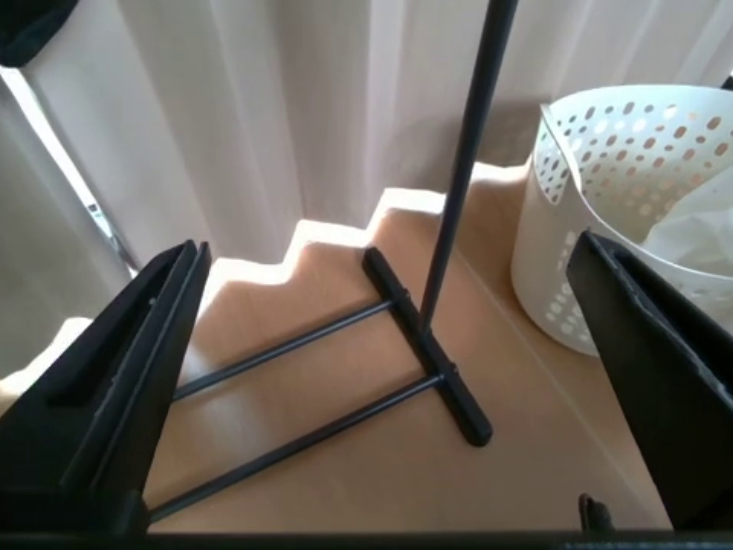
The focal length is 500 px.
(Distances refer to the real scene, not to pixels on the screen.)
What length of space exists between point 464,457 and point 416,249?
419 mm

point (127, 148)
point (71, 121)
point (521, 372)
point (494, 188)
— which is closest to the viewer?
point (71, 121)

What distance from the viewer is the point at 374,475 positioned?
781mm

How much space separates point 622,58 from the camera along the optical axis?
1031 mm

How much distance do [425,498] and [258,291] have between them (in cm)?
47.7

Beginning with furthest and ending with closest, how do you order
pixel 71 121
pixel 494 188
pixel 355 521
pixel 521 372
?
pixel 494 188 > pixel 521 372 > pixel 355 521 > pixel 71 121

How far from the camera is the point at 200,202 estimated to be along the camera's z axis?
81.7 centimetres

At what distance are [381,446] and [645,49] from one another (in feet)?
3.119

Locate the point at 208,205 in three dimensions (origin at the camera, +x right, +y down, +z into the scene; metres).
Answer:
(-0.261, -0.115, 0.820)

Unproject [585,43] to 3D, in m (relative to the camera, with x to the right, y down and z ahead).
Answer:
(0.400, -0.424, 0.926)

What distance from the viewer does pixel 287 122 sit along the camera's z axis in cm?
79.6

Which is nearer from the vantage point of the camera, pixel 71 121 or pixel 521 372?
pixel 71 121

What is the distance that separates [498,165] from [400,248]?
31.3cm

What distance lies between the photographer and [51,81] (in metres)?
0.490

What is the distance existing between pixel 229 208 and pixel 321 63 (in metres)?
0.275

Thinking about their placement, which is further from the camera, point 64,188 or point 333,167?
point 333,167

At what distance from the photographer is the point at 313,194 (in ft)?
3.098

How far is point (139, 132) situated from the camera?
63.5 centimetres

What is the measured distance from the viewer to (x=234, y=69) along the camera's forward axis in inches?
24.02

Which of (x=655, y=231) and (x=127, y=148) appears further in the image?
(x=655, y=231)

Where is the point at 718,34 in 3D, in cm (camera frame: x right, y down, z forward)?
(74.9, -51.2, 108.5)

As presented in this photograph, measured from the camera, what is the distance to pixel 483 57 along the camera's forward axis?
1.418 ft

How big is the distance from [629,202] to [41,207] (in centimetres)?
99.9
